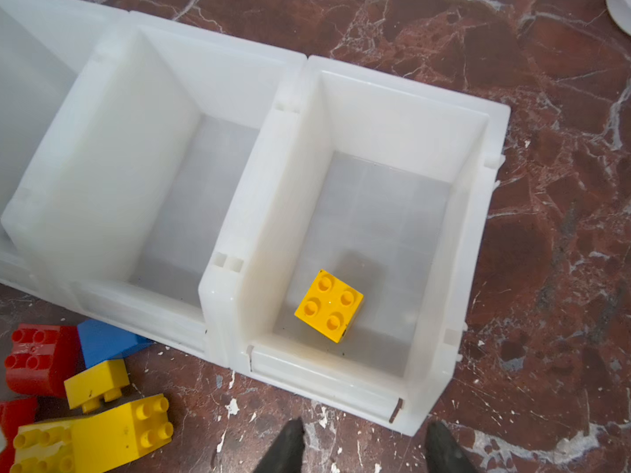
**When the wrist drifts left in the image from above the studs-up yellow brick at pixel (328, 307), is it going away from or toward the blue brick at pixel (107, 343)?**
toward

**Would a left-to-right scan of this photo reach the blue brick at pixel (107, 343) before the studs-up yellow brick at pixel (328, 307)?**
yes

